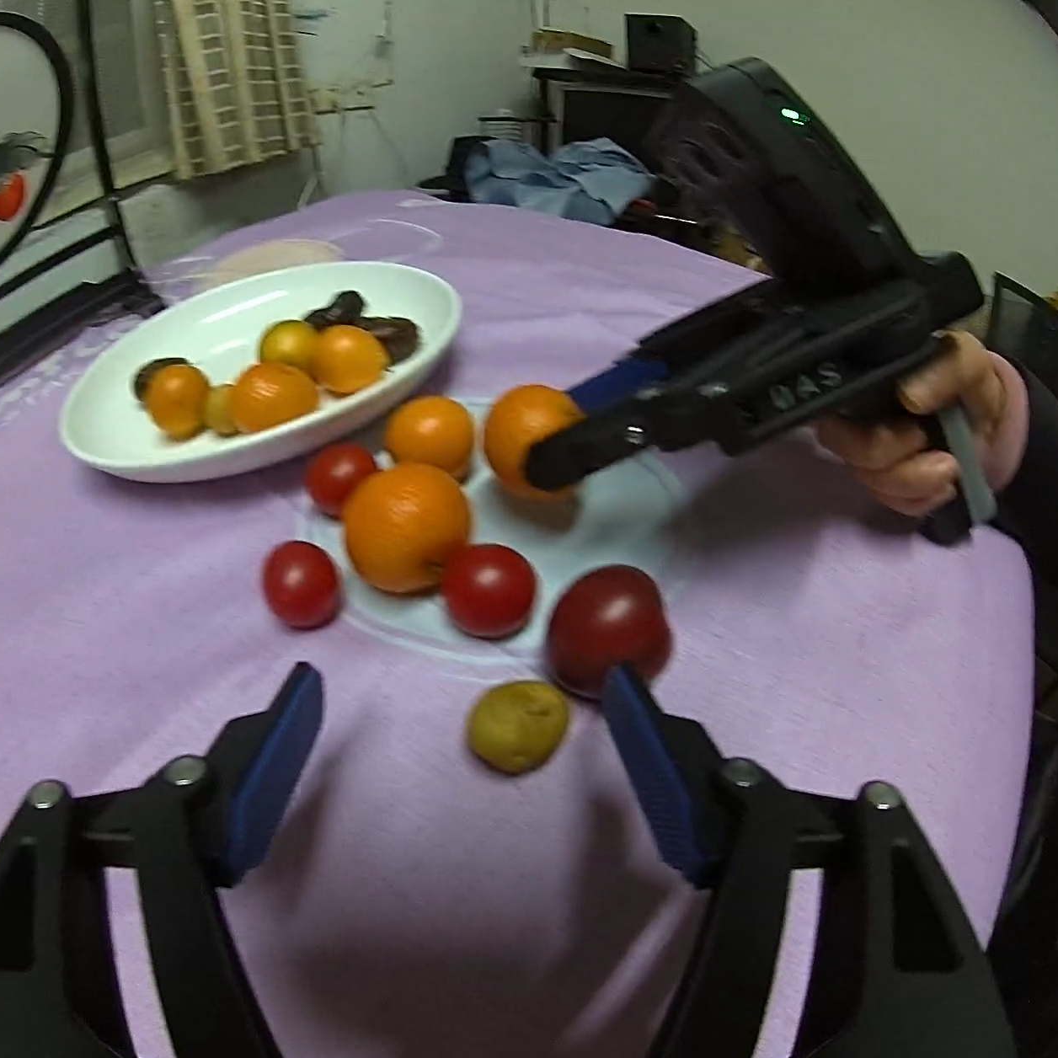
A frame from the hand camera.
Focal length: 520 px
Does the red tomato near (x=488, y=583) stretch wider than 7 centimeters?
no
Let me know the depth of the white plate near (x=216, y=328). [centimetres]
approximately 34 centimeters
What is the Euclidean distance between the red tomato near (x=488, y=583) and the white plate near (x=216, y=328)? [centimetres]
approximately 32 centimeters
